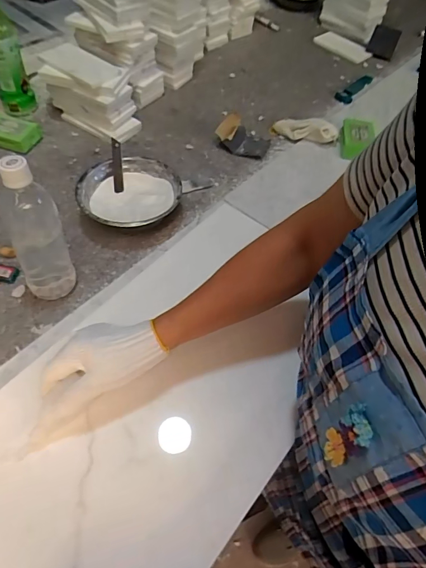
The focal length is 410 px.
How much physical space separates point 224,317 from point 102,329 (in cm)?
14.3

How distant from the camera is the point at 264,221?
714 mm

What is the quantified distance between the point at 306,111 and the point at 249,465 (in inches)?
31.95

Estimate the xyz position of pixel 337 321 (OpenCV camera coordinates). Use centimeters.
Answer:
(9.1, 2.8, 29.9)

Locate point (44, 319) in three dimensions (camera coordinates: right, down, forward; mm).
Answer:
(-233, 49, 563)

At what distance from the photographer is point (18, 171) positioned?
0.45 metres

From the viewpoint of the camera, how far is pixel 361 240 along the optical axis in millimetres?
299

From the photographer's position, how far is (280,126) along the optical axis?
2.879ft

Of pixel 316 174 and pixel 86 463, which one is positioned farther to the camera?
pixel 316 174

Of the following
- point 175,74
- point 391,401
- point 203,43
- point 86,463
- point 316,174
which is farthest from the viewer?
point 203,43

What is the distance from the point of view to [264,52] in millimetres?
1159

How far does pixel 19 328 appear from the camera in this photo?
21.80 inches

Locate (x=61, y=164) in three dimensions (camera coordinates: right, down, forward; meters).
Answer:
(-0.288, -0.227, 0.777)

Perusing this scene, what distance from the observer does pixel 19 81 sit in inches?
31.79

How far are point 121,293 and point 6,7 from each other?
3.415 ft

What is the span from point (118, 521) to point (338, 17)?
1.49 metres

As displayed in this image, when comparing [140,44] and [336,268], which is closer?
[336,268]

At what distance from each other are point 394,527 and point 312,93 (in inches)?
39.99

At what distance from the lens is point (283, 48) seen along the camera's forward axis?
3.860 feet

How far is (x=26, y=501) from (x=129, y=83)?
2.461ft

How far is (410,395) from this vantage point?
0.778ft

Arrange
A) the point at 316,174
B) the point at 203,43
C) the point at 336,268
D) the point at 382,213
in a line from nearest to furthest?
the point at 382,213
the point at 336,268
the point at 316,174
the point at 203,43

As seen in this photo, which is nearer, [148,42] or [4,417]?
[4,417]
